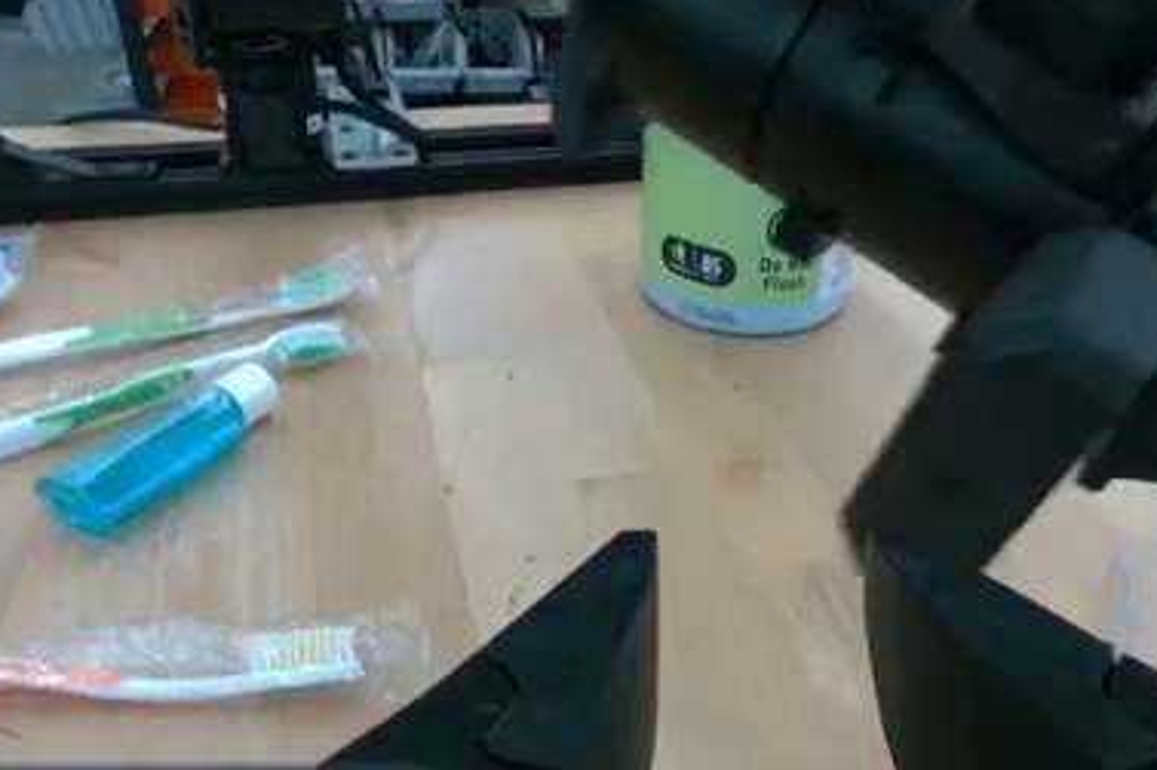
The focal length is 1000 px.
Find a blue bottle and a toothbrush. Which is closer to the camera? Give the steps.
Blue bottle: pixel (158, 455), depth ≈ 35.6 cm
Toothbrush: pixel (308, 345), depth ≈ 43.7 cm
Depths: 35.6 < 43.7
Answer: blue bottle
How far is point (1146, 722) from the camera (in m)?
0.06
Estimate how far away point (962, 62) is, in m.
0.18
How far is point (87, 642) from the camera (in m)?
0.30
